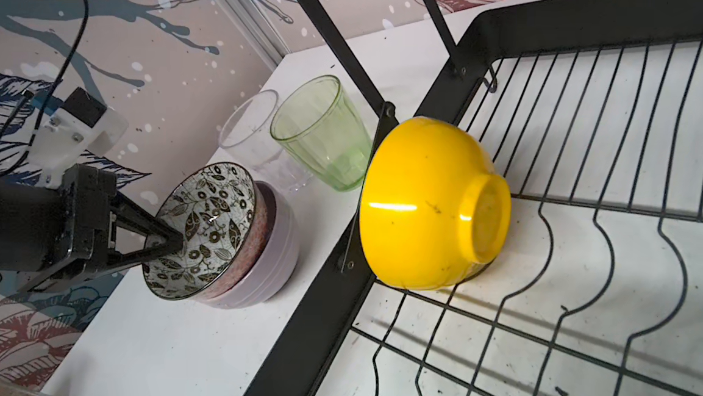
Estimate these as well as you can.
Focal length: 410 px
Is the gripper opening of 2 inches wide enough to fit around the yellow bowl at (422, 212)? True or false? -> False
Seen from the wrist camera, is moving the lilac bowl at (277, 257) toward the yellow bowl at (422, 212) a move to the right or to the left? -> Right
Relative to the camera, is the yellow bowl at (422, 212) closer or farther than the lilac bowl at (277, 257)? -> Closer
